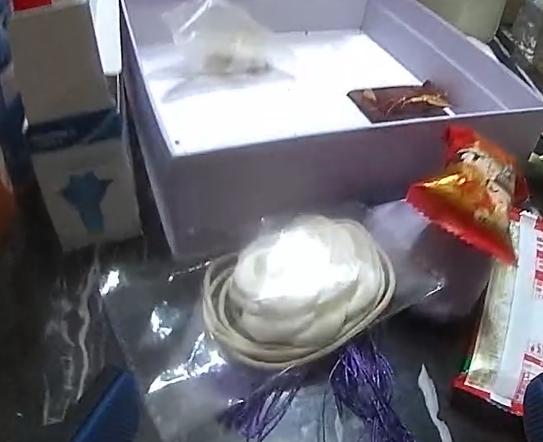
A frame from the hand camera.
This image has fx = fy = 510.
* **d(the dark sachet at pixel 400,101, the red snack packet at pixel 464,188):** 147 millimetres
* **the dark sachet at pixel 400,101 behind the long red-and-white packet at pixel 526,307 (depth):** 111 millimetres
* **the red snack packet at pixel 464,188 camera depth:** 191 millimetres
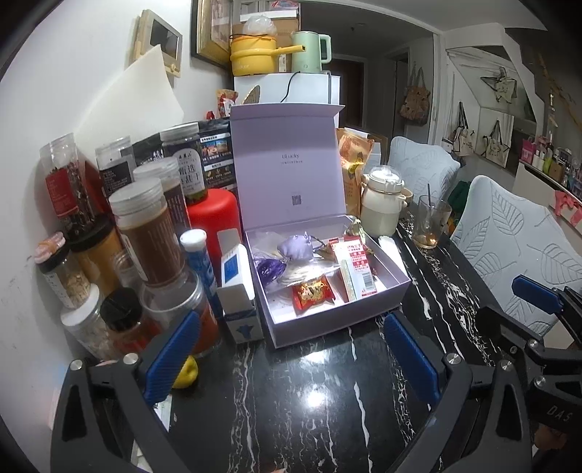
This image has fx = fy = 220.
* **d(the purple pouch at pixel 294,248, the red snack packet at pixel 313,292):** 82 millimetres
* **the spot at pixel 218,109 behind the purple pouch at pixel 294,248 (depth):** 340 millimetres
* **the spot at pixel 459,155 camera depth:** 1506 millimetres
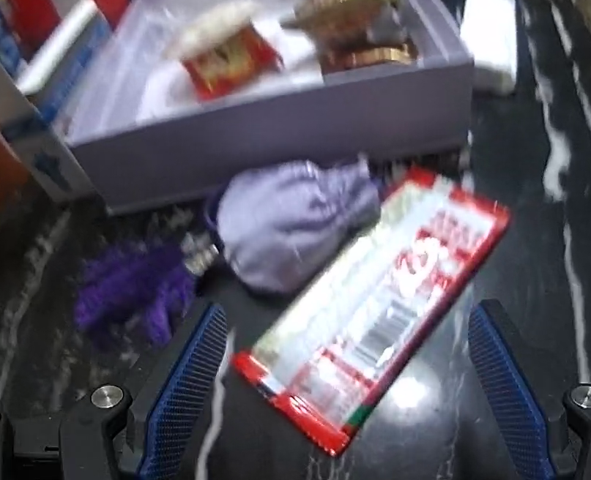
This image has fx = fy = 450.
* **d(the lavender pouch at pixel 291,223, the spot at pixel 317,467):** 103 millimetres
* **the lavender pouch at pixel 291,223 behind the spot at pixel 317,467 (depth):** 33 millimetres
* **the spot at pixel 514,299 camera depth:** 183 millimetres
